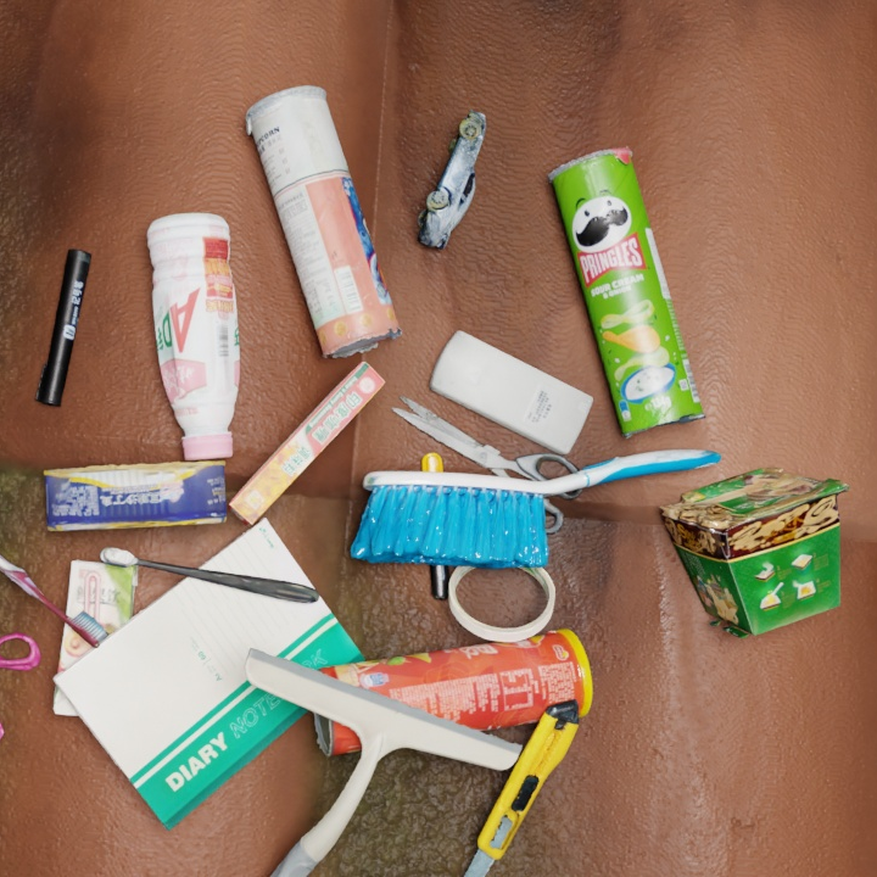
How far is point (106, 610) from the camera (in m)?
0.87
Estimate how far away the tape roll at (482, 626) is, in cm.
91.3
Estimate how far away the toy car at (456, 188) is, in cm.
94.9
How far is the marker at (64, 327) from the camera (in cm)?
92.7
